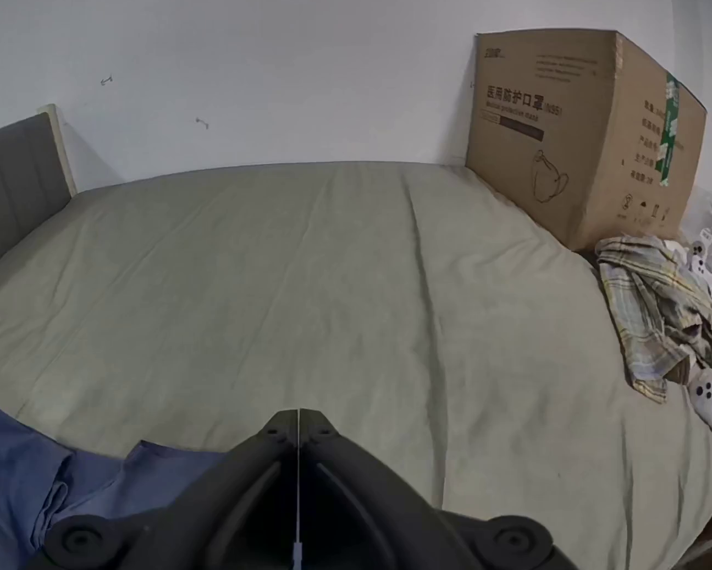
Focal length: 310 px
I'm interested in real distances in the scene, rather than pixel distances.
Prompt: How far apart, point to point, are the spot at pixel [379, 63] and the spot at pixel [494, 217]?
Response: Straight line: 0.605 metres.

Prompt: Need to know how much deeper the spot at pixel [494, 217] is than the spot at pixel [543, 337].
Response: Roughly 0.307 metres farther from the camera.

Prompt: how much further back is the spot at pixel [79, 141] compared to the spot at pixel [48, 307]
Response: My estimate is 0.401 metres.

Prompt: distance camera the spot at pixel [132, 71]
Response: Close to 0.673 metres.

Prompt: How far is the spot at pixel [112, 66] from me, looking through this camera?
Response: I'd estimate 0.638 metres.

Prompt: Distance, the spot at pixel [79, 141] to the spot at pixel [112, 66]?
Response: roughly 0.313 metres

